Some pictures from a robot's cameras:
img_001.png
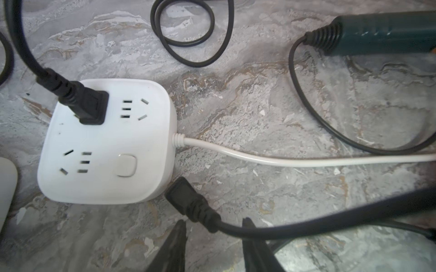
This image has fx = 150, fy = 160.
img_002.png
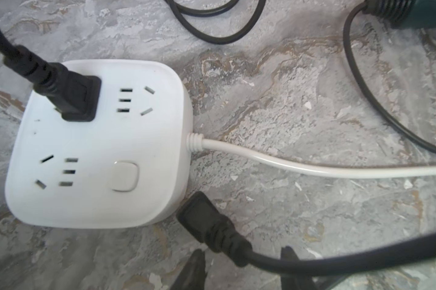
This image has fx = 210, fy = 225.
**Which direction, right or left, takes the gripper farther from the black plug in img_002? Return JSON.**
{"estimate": "right"}

